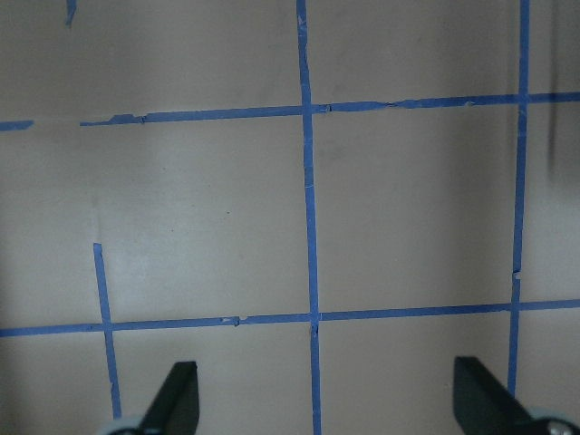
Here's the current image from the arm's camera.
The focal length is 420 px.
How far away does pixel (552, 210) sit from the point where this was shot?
48 cm
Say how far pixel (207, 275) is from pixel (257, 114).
19 cm
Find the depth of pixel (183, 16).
44 cm
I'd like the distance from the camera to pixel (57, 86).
45 cm
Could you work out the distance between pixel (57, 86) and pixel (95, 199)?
13 cm
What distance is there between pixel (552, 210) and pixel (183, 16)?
46 cm
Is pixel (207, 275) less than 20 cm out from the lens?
No
